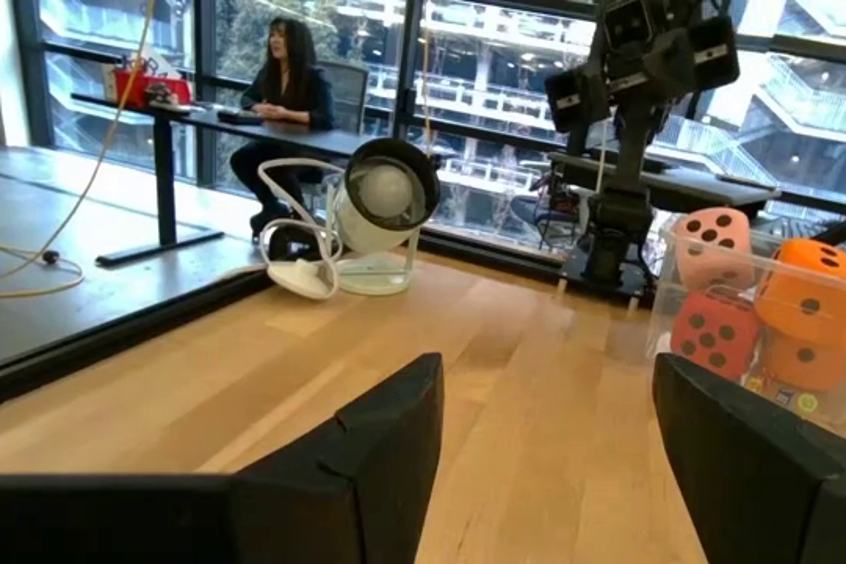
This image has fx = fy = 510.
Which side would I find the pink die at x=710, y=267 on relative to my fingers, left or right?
The answer is right.
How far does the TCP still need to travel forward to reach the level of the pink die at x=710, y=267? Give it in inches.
14.4 in along the approach axis.
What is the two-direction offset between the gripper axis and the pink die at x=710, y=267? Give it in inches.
Go 7.5 in right and 3.6 in down.
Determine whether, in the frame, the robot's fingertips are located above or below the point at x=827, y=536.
The robot's fingertips appear above the point at x=827, y=536 in the frame.
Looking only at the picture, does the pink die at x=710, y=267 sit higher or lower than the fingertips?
In the picture, the pink die at x=710, y=267 appears higher than the fingertips.
